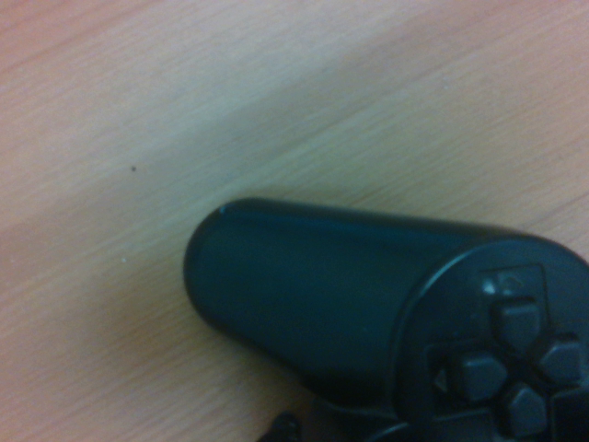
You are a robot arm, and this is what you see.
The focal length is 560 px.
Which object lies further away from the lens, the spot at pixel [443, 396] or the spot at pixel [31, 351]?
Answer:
the spot at pixel [31, 351]
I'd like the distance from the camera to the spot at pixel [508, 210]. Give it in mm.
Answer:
144 mm
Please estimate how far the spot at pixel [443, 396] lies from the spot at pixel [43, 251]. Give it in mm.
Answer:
97 mm
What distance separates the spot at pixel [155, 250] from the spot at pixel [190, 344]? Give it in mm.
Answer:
25 mm
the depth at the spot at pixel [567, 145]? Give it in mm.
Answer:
146 mm
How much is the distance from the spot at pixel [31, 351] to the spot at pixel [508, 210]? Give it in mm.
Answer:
122 mm
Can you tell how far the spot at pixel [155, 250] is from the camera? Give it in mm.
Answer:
137 mm
